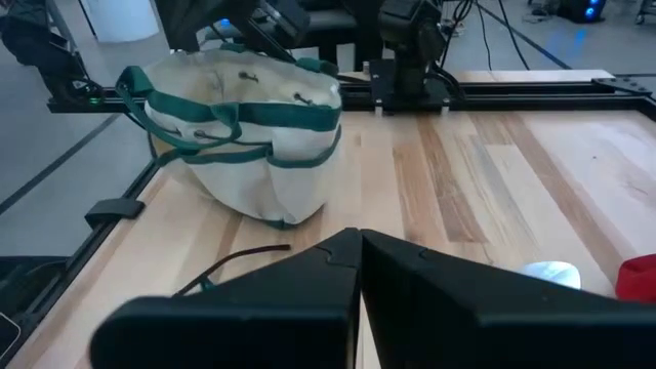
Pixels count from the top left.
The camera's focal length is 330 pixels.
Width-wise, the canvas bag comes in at 19.4 centimeters.
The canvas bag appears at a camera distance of 27.3 centimeters.
